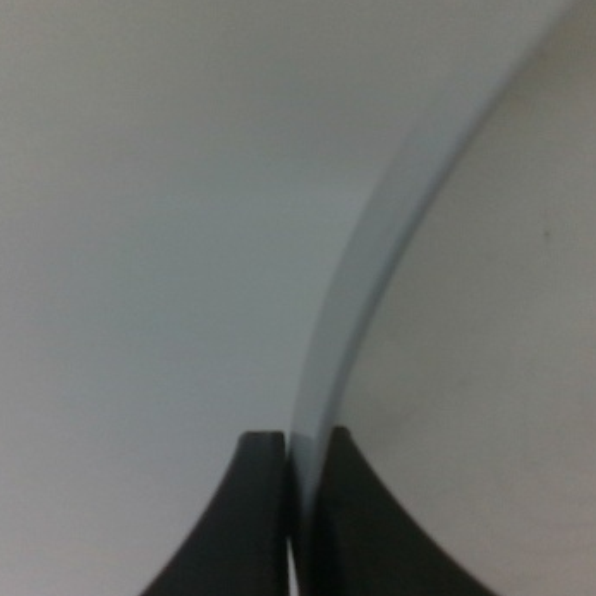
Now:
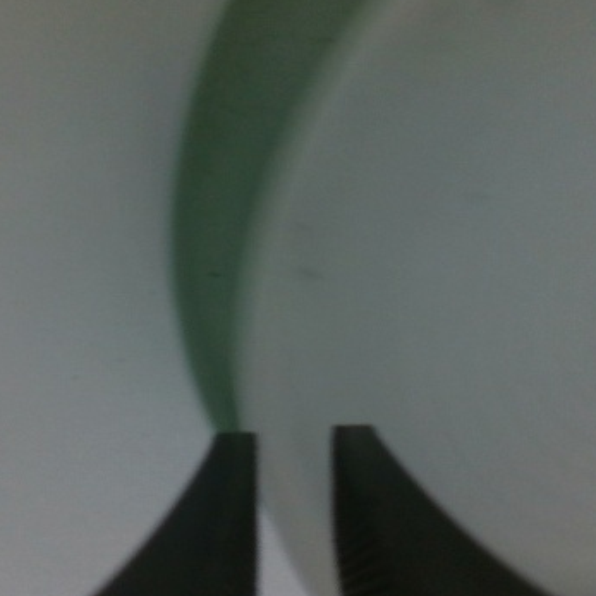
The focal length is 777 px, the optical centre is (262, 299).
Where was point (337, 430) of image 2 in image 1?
on the gripper
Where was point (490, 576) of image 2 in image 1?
on the gripper
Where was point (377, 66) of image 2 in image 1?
out of view
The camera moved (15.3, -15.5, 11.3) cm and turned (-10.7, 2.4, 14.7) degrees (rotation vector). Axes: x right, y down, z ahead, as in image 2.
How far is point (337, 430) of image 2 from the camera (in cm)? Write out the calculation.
Same point in image 1: it moves with the camera, so can't triangulate
Depth ≈ 11.7 cm
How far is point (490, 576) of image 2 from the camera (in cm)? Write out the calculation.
Same point in image 1: it moves with the camera, so can't triangulate
Depth ≈ 7.6 cm
